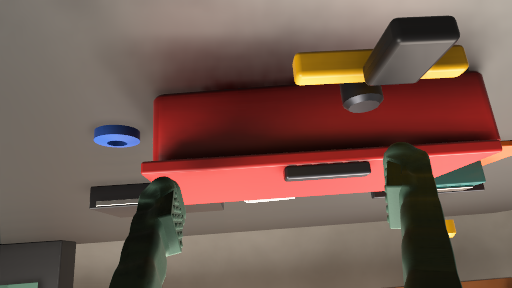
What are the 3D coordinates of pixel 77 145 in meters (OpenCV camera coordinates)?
(-0.163, 0.001, 0.320)

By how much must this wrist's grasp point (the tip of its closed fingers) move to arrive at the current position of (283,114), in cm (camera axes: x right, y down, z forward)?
(0.6, -3.8, 5.1)

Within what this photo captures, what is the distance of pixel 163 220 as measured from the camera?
5.44 inches

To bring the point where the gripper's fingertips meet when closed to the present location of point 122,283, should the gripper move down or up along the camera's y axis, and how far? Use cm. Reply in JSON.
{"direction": "down", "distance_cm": 2.1}

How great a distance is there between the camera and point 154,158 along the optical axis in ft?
0.72

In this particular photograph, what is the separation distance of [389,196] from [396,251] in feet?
7.86

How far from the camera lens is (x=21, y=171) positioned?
39.1 cm

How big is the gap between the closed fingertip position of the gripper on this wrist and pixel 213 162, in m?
0.04

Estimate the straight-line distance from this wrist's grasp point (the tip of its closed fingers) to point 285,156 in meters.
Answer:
0.03

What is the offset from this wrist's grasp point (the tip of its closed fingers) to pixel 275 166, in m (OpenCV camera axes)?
(-0.001, -0.006, 0.029)

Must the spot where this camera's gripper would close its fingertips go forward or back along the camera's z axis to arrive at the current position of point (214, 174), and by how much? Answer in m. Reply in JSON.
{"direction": "forward", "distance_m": 0.036}

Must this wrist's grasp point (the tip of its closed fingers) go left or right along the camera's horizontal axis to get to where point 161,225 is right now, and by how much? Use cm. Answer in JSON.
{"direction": "left", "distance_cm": 4.9}

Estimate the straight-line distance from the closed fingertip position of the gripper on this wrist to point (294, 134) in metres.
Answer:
0.06

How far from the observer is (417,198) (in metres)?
0.12

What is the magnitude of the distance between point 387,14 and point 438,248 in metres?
0.12

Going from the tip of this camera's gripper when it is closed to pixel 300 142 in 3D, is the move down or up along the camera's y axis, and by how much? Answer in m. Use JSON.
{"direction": "up", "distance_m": 0.020}

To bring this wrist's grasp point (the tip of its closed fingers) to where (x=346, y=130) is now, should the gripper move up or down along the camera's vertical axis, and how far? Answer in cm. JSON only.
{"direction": "up", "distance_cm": 2.7}

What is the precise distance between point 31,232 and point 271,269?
4.816 feet

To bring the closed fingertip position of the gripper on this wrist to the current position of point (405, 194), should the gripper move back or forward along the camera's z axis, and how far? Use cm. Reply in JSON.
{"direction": "back", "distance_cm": 4.9}

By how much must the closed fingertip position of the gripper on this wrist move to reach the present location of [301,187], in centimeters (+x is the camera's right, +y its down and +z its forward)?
(2.4, 1.5, 10.4)
